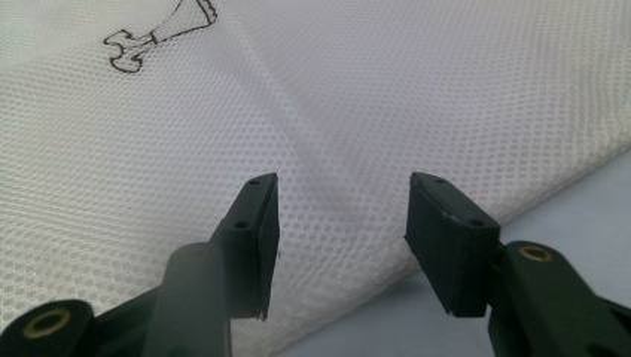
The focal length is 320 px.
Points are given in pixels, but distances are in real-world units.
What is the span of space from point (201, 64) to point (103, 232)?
0.117 m

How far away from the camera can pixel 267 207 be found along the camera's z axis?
85mm

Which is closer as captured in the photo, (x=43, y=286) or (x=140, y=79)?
(x=43, y=286)

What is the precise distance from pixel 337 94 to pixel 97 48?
0.566ft

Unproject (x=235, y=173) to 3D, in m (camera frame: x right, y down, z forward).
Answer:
(-0.040, -0.002, 0.163)

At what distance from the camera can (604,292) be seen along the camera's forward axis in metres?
0.131

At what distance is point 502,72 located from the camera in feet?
0.618

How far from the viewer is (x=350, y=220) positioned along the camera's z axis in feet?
0.431

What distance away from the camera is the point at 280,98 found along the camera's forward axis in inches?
7.10

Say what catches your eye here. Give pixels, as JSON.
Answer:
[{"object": "mesh", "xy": [335, 112]}]

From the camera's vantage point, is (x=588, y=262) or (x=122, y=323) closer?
(x=122, y=323)

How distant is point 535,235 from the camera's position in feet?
0.479

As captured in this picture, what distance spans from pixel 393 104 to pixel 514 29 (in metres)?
0.100

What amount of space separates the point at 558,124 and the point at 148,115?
0.741 ft

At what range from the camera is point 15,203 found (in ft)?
0.537

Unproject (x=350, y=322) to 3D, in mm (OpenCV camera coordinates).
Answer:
(13, 51, 115)

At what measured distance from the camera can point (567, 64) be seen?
18.6 centimetres

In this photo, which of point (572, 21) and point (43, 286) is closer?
point (43, 286)
